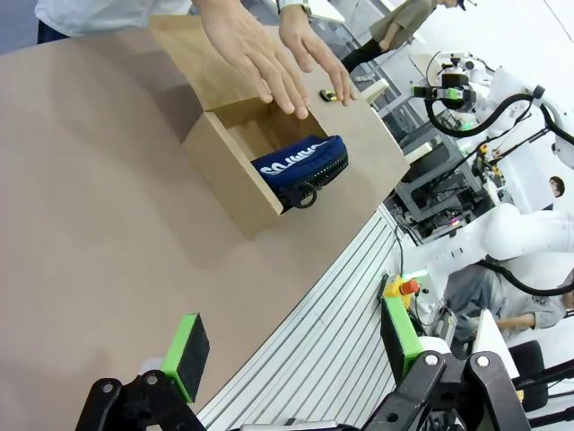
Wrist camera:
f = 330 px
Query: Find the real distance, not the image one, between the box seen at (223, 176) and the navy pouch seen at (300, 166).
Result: The 3D distance between the box seen at (223, 176) and the navy pouch seen at (300, 166) comes to 11.3 cm.
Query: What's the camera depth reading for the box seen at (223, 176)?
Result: The estimated depth of the box seen at (223, 176) from the camera is 45.8 cm.
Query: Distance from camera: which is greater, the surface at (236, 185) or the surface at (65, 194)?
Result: Looking at the surface at (236, 185) and the surface at (65, 194), the one further back is the surface at (236, 185).
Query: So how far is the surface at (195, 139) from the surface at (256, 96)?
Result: Straight-line distance, the surface at (195, 139) to the surface at (256, 96): 13.2 cm.
